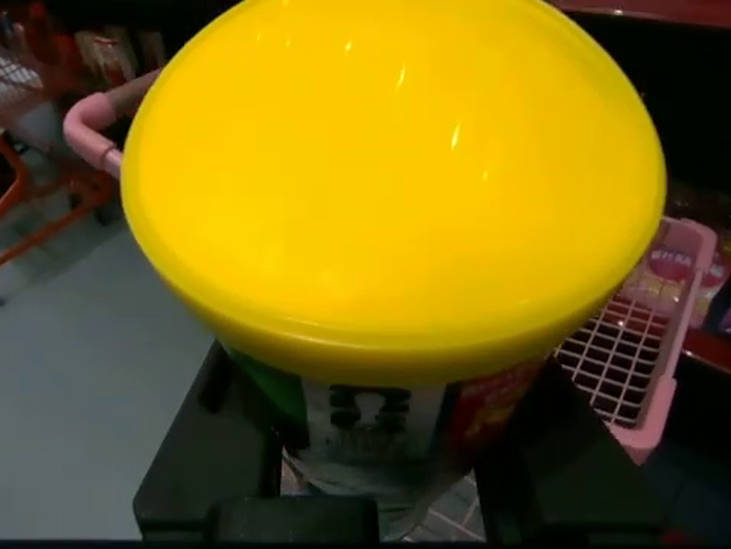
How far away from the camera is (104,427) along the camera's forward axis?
1197mm

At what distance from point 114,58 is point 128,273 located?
0.712 metres

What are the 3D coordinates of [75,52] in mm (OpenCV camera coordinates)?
(-995, -761, 1621)

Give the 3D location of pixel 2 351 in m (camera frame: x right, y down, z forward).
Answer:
(-1.105, 0.234, 1.413)

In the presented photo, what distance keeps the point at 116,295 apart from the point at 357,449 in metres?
1.673

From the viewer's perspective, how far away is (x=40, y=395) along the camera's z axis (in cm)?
128.5

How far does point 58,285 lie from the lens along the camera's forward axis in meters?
1.598

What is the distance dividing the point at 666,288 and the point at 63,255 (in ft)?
5.969

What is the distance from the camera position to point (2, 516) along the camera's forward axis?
1.047 m

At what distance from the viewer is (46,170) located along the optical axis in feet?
6.760

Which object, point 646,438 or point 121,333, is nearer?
point 646,438

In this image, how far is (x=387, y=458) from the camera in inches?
2.93

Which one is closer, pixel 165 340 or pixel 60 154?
pixel 165 340

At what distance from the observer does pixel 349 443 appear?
0.071m

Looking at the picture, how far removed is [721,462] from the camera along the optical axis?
956 mm

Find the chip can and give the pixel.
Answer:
[393, 168]

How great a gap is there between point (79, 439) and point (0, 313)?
2.197 feet

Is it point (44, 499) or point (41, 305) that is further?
point (41, 305)
